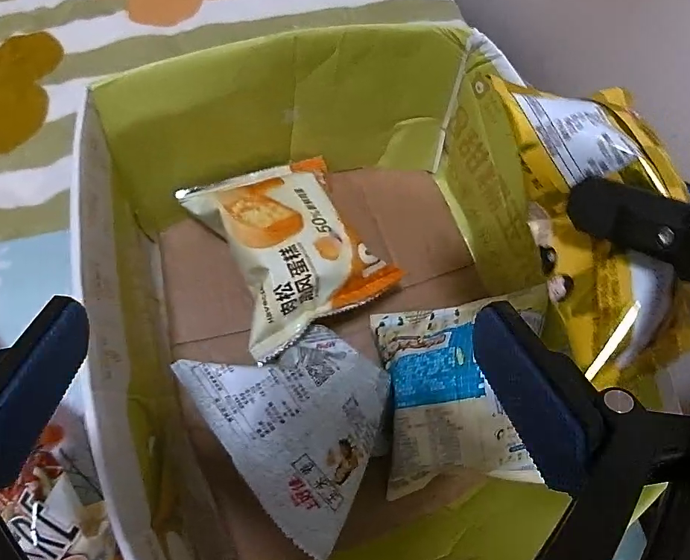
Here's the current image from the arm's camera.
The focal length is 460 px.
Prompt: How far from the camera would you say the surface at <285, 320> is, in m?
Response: About 0.254 m from the camera.

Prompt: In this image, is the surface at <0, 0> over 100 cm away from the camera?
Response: no

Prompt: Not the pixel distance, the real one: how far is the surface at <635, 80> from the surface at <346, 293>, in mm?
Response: Around 678 mm, point to point.

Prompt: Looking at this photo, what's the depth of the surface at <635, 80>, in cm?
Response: Close to 61.0 cm.

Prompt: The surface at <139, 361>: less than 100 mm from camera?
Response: no

